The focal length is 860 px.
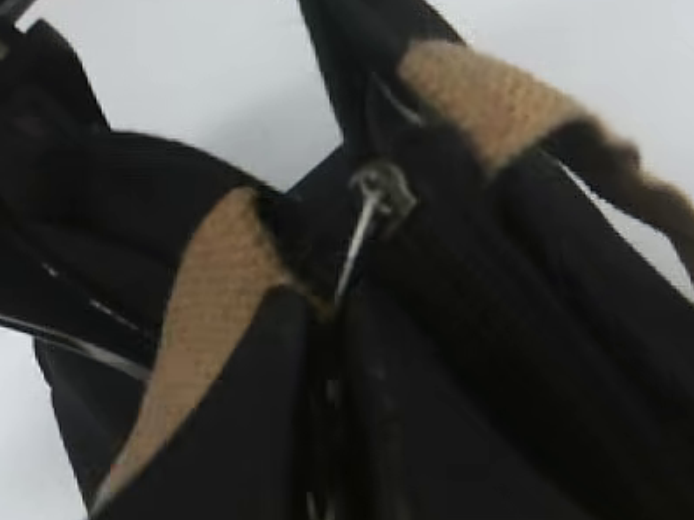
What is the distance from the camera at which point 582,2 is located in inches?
12.51

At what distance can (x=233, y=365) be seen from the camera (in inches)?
3.85

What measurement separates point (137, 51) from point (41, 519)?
16.8 centimetres

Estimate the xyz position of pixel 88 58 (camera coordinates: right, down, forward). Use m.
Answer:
(-0.100, -0.077, 0.325)

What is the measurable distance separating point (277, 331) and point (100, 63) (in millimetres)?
252

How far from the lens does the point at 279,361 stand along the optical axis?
9.8 centimetres

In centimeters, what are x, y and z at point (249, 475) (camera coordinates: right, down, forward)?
(-0.8, 1.9, 7.7)

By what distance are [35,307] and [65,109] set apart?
3.4 cm

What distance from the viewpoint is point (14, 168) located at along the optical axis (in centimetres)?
13.5

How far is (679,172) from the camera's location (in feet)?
0.96

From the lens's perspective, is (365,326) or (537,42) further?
(537,42)

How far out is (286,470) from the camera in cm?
7.8

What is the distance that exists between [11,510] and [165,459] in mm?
217

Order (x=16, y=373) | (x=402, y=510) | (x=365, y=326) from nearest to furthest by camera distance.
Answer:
(x=402, y=510)
(x=365, y=326)
(x=16, y=373)

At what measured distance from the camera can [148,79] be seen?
0.32 m

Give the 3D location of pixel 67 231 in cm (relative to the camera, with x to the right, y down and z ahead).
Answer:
(-4.6, -0.5, 14.1)

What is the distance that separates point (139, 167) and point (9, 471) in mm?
177

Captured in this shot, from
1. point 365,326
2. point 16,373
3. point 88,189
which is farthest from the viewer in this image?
point 16,373

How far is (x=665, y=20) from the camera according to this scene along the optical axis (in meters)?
0.31

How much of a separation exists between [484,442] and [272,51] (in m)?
0.26

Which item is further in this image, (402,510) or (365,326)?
(365,326)

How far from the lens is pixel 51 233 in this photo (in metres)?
0.14

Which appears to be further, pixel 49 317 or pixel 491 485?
pixel 49 317
